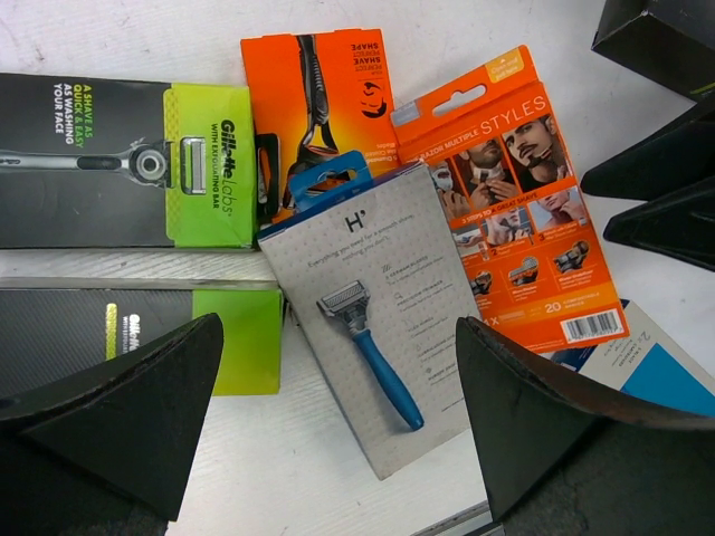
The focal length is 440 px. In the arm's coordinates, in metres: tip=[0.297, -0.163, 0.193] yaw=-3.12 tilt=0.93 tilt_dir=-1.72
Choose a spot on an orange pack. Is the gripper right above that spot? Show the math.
Orange pack: pixel (493, 147)
Spot straight below the gripper: (308, 305)
Gap right in the picture ≈ 0.113 m
Gap up in the picture ≈ 0.099 m
Picture right, in the arm's axes = (cos(yaw), sin(yaw)) = (cos(-3.12), sin(-3.12)) = (-1.000, -0.022)
Picture up, in the arm's axes = (-sin(yaw), cos(yaw)) = (0.022, -1.000)
Move = gap right × picture right + gap up × picture up = 0.113 × (-1.000, -0.022) + 0.099 × (0.022, -1.000) = (-0.111, -0.101) m
Target = tip + move = (0.297, -0.163) + (-0.111, -0.101) = (0.186, -0.264) m
Distance to move = √((-0.111)² + (-0.101)²) = 0.150 m
Lined up (within 0.02 m)? 0.150 ≥ 0.02, so no
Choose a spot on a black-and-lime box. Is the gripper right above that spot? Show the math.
Black-and-lime box: pixel (113, 162)
Spot straight below the gripper: (308, 305)
Gap right in the picture ≈ -0.112 m
Gap up in the picture ≈ 0.081 m
Picture right, in the arm's axes = (cos(yaw), sin(yaw)) = (cos(-3.12), sin(-3.12)) = (-1.000, -0.022)
Picture up, in the arm's axes = (-sin(yaw), cos(yaw)) = (0.022, -1.000)
Move = gap right × picture right + gap up × picture up = -0.112 × (-1.000, -0.022) + 0.081 × (0.022, -1.000) = (0.114, -0.079) m
Target = tip + move = (0.297, -0.163) + (0.114, -0.079) = (0.411, -0.242) m
Distance to move = √(0.114² + (-0.079)²) = 0.139 m
Lined up (within 0.02 m)? 0.139 ≥ 0.02, so no
